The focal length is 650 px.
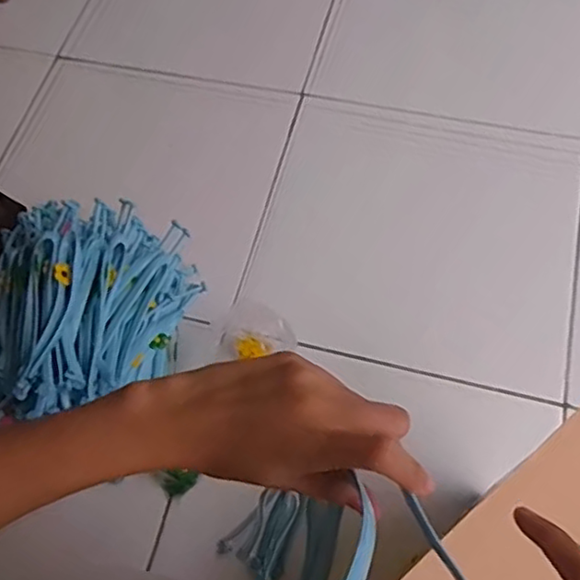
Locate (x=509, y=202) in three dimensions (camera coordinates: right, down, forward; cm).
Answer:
(33.9, -13.2, 107.5)

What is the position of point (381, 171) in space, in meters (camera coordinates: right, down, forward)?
(0.136, -0.176, 1.030)

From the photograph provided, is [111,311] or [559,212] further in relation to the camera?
[559,212]

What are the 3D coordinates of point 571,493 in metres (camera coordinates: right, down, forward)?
(0.194, 0.143, 0.462)

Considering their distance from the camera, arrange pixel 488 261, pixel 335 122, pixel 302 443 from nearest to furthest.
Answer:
1. pixel 302 443
2. pixel 335 122
3. pixel 488 261

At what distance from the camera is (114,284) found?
2.174ft

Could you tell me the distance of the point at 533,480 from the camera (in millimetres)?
472

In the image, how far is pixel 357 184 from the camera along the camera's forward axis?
103.9 centimetres

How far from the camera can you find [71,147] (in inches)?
37.85

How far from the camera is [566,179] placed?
1059 mm

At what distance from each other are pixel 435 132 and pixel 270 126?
9.89 inches

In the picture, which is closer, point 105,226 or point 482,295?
point 105,226

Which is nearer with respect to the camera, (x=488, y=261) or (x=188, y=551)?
(x=188, y=551)

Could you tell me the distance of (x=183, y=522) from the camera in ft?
2.19

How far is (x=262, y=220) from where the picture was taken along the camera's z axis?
35.19 inches

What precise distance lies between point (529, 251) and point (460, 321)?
0.505ft

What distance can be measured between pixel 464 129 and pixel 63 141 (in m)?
0.59

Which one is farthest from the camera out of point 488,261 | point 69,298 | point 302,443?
point 488,261

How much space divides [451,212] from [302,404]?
82.7cm

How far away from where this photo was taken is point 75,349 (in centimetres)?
62.5

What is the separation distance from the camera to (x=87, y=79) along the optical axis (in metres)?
1.00

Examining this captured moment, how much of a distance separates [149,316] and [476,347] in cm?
66.4

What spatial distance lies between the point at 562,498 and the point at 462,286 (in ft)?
2.25
